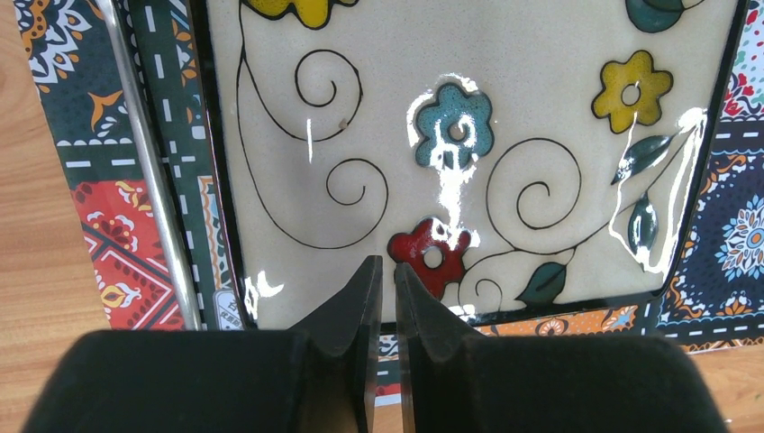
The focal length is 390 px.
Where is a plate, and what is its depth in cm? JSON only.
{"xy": [462, 139], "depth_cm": 16.5}
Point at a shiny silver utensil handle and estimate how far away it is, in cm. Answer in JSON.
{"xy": [166, 216], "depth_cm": 15.8}
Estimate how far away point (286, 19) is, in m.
0.14
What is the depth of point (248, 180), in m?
0.16
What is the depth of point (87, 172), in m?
0.15
